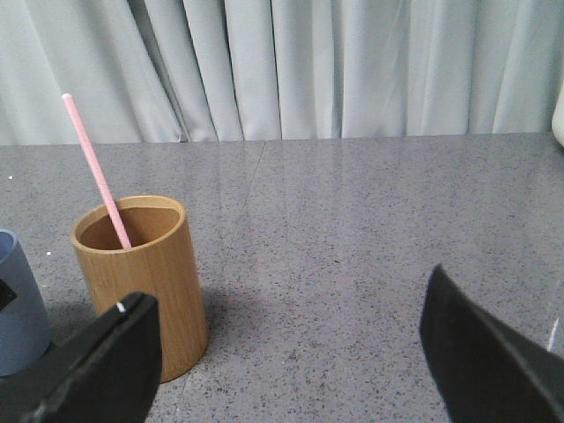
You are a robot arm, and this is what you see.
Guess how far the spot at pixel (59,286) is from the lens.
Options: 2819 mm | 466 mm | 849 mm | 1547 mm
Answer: 466 mm
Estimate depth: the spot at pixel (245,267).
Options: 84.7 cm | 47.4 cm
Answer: 47.4 cm
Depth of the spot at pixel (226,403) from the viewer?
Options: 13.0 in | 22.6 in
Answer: 13.0 in
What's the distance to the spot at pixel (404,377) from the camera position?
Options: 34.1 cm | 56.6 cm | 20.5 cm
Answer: 34.1 cm
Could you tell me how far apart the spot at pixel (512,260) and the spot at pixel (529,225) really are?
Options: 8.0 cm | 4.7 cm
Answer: 8.0 cm
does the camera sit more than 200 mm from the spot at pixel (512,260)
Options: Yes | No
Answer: Yes
